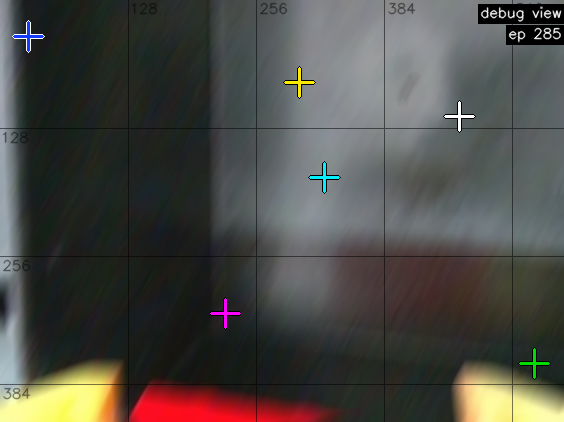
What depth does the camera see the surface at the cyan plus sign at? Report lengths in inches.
6.5 inches.
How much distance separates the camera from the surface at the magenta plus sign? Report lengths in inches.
7.1 inches.
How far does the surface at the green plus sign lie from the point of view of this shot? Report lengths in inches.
6.2 inches.
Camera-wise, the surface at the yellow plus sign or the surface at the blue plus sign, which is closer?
The surface at the blue plus sign.
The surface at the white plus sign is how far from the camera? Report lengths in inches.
6.1 inches.
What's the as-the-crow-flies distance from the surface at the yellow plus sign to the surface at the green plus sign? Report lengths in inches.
3.4 inches.
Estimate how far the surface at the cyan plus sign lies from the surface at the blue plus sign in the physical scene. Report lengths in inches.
3.3 inches.
